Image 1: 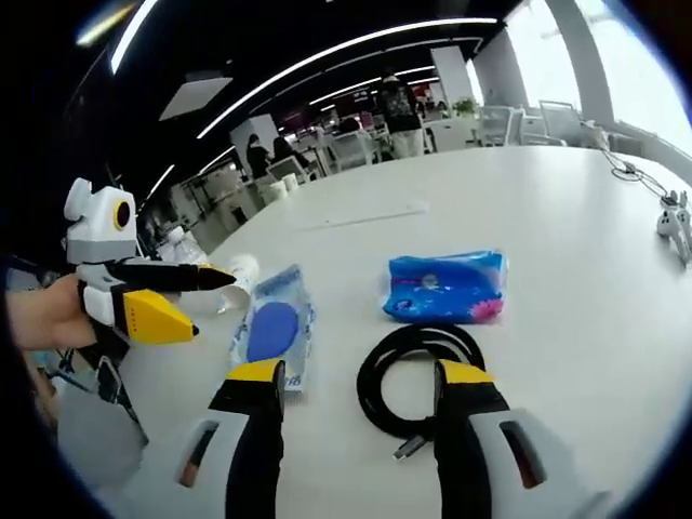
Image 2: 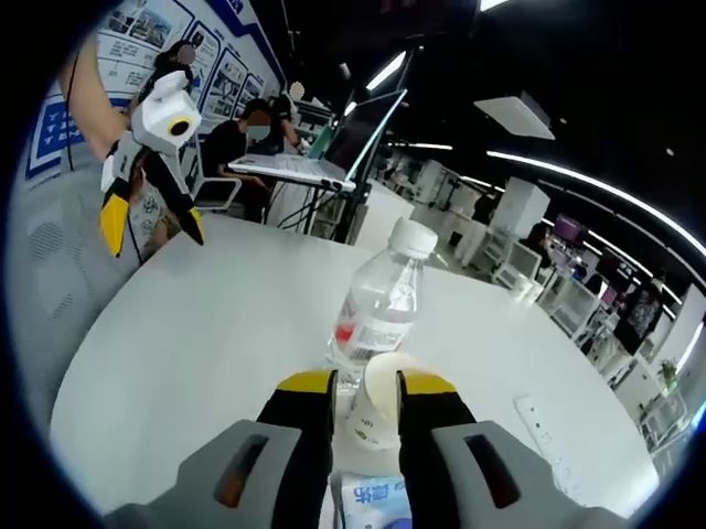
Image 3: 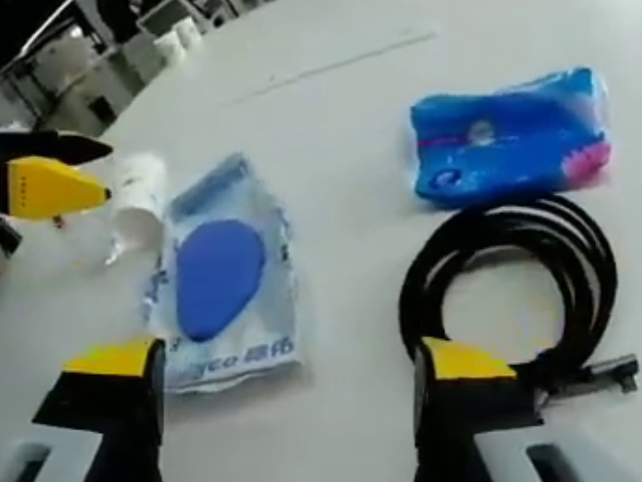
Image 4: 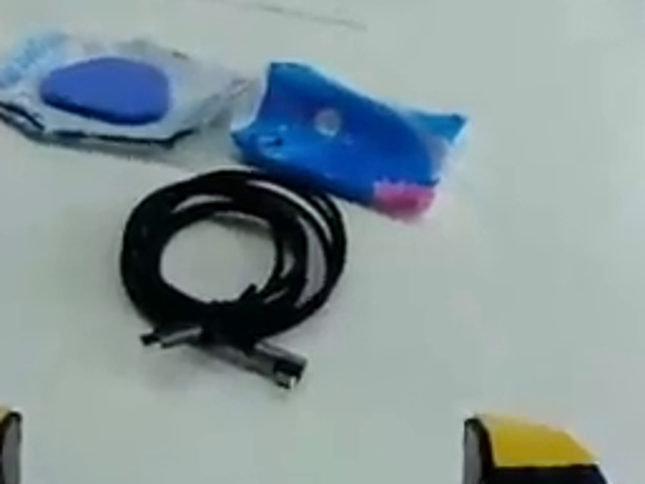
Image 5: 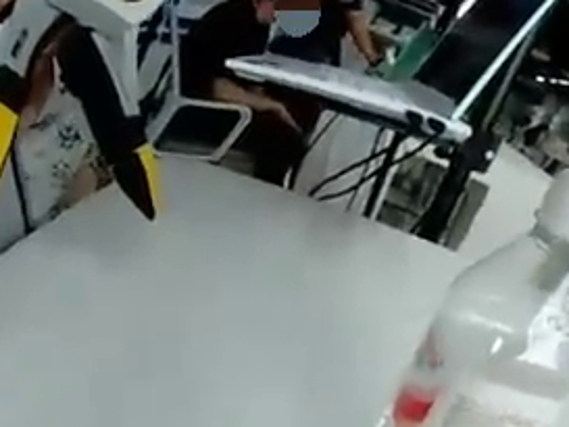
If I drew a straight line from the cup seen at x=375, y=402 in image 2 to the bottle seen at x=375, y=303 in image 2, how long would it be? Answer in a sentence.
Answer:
My estimate is 7.0 cm.
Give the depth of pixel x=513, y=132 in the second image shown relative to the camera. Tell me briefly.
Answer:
Looks like 259.7 cm.
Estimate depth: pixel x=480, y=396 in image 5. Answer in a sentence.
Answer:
It's roughly 11.8 cm from the lens.
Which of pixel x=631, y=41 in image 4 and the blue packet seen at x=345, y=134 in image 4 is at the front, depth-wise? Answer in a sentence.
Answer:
The blue packet seen at x=345, y=134 in image 4 is closer to the camera.
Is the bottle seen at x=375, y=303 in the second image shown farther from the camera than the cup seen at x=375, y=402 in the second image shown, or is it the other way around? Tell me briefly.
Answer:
The bottle.
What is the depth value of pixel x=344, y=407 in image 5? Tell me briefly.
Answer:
Maybe 23.9 cm.
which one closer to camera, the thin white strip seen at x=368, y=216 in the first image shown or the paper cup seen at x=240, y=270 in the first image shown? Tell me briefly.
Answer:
The paper cup, it seems.
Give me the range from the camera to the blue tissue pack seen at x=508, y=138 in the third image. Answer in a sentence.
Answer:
I'd say 23.0 cm.
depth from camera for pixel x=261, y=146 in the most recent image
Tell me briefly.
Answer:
Close to 171.9 cm.
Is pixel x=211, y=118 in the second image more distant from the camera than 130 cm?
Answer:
yes
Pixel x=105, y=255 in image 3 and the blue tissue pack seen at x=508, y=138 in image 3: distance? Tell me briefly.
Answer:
Estimated: 38.6 cm.
